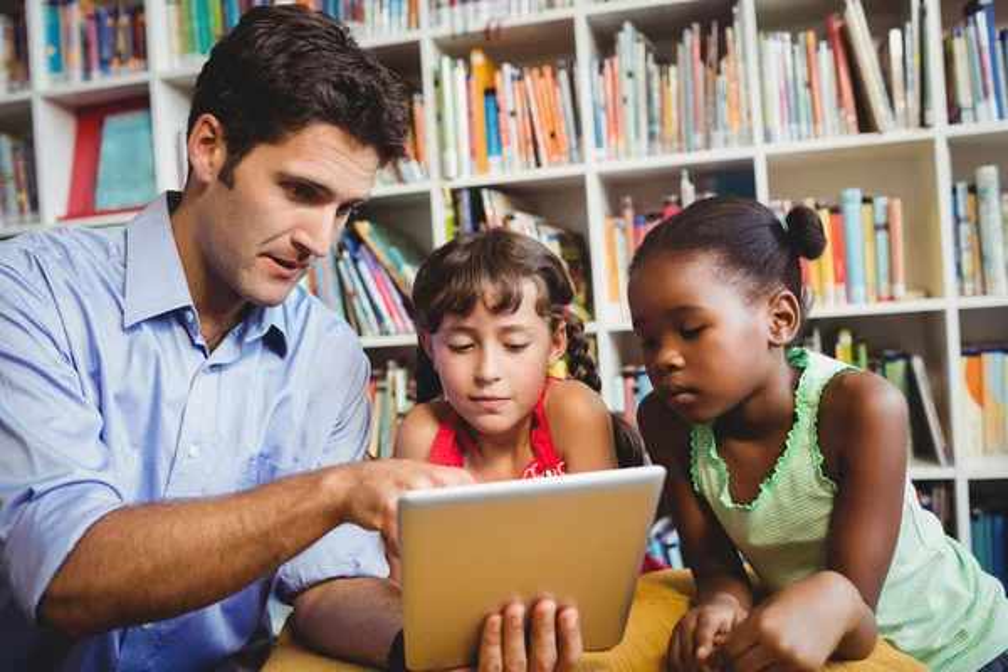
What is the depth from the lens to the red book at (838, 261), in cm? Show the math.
Opposite edges: (836, 207), (841, 303)
True size parallel to the image plane ≈ 28.2 cm
Size in pixels = √((841 - 836)² + (303 - 207)²) = 96 px
Focal length ≈ 780 px
Distance from the camera = focal length · true size / size in pixels = 780 · 28.2 / 96 = 229.1 cm
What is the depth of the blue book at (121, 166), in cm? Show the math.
Opposite edges: (118, 112), (126, 209)
True size parallel to the image plane ≈ 34.4 cm
Size in pixels = √((126 - 118)² + (209 - 112)²) = 97 px
Distance from the camera = focal length · true size / size in pixels = 780 · 34.4 / 97 = 276.6 cm
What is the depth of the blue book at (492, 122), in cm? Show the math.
Opposite edges: (490, 88), (494, 164)
True size parallel to the image plane ≈ 24.1 cm
Size in pixels = √((494 - 490)² + (164 - 88)²) = 76 px
Distance from the camera = focal length · true size / size in pixels = 780 · 24.1 / 76 = 247.3 cm
